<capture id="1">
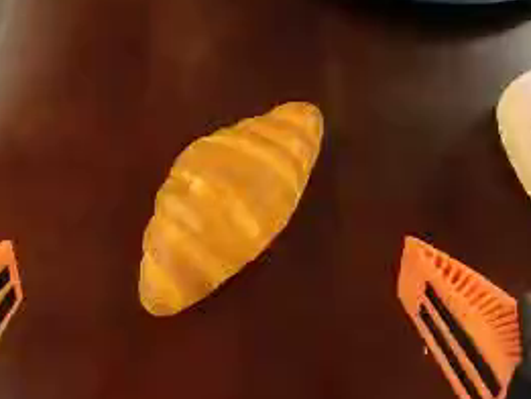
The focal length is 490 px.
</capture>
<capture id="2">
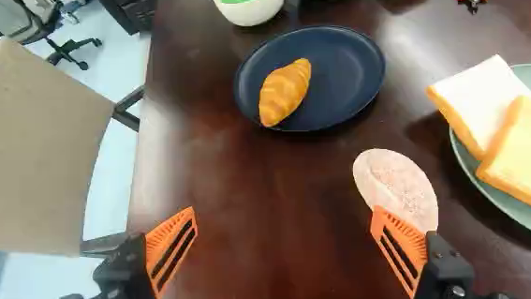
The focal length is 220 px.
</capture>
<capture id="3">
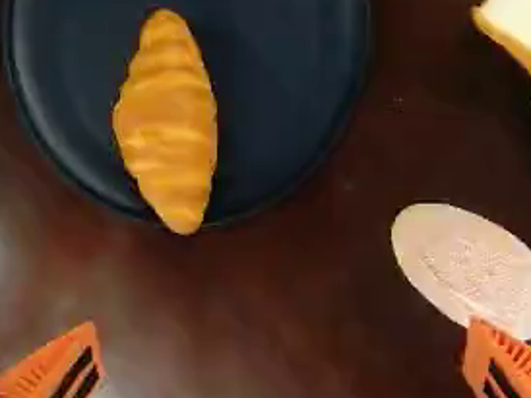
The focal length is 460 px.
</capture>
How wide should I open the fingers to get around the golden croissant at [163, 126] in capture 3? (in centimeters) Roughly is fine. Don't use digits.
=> six centimetres
